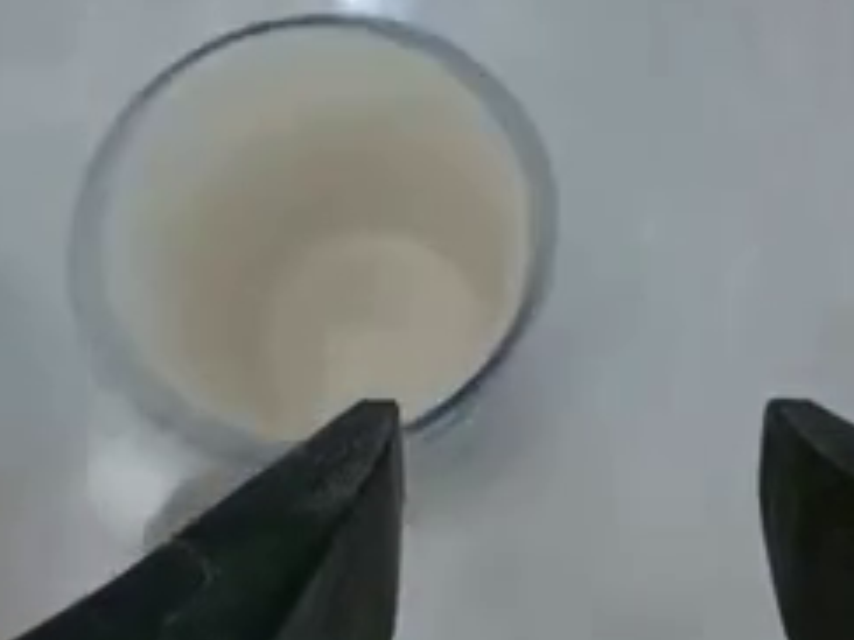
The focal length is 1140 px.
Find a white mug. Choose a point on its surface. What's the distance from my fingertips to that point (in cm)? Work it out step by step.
Where the fingertips would meet: pixel (594, 467), depth ≈ 11.0 cm
White mug: pixel (313, 232), depth ≈ 21.7 cm
Forward = object depth - fingertip depth = 21.7 - 11.0 = 10.7 cm
Right of the fingertips ≈ -4.4 cm
Down from the fingertips ≈ -2.6 cm
Straight-line distance = √(forward² + right² + down²) = √(10.7² + (-4.4)² + (-2.6)²) = 11.9 cm
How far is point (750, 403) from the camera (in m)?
0.30
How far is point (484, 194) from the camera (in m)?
0.21
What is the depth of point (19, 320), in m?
0.31
